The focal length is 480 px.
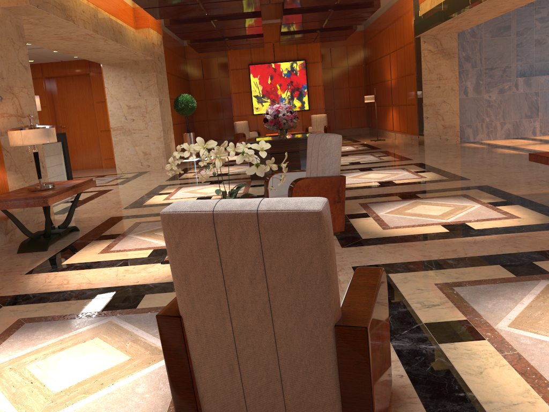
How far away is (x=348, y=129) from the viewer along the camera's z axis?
1898cm

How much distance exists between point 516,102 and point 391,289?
429 inches

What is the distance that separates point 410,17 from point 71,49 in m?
8.23

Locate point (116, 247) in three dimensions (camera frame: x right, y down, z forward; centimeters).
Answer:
(-161, 61, 484)

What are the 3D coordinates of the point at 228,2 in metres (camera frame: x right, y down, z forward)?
(-0.86, -3.44, 8.87)

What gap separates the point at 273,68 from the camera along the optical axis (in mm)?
16378

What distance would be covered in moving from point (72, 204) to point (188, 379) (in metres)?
4.44

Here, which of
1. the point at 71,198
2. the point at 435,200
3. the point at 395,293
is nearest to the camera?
the point at 395,293

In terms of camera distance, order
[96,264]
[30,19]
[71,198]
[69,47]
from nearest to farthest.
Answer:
[96,264] → [30,19] → [71,198] → [69,47]

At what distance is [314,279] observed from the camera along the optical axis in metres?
1.42

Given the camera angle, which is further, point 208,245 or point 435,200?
point 435,200

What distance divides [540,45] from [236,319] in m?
13.3

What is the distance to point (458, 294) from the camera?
2978mm

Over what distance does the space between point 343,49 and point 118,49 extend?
425 inches

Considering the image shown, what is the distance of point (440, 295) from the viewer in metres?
2.98

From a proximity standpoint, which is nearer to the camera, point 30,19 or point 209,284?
point 209,284

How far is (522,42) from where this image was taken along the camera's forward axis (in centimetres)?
1216

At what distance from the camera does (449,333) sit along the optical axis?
250 cm

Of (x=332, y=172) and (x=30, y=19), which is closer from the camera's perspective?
(x=332, y=172)

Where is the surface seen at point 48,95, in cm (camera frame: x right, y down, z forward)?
(-632, -255, 1329)

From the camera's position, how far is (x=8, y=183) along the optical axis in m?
5.58

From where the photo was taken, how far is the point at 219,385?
5.45ft

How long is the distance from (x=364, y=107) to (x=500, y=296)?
54.3 ft
